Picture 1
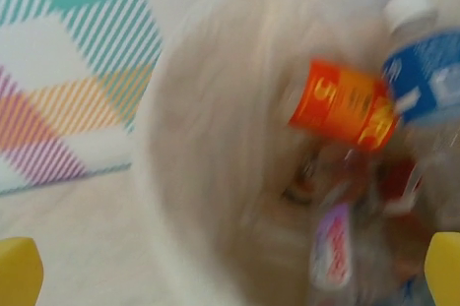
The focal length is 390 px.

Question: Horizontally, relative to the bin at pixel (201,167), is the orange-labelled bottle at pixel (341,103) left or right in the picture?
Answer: right

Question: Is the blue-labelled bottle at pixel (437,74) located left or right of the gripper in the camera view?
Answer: right

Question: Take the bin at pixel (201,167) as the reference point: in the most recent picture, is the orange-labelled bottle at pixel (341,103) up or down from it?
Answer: up

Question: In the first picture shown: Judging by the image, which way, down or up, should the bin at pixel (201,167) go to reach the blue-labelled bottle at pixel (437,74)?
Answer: up

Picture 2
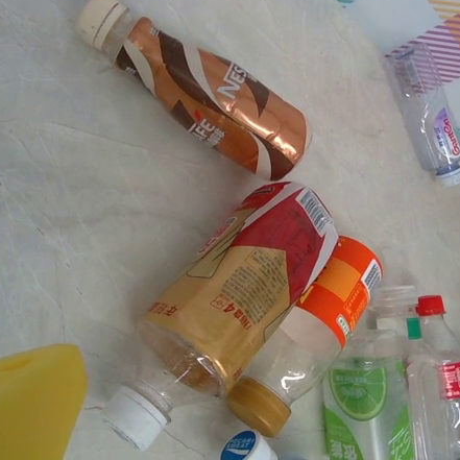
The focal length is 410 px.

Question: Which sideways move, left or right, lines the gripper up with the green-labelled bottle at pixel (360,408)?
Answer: right

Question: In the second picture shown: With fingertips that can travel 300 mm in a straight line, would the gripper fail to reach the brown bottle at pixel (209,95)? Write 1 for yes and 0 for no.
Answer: 0

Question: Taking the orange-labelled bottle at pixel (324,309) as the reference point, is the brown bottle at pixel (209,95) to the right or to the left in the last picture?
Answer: left

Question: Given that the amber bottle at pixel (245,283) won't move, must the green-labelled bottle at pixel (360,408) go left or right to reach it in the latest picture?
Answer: left

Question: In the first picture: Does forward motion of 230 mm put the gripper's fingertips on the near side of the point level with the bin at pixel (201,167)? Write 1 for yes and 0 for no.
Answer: 0

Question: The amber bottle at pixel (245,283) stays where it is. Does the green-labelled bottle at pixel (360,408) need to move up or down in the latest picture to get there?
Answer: up

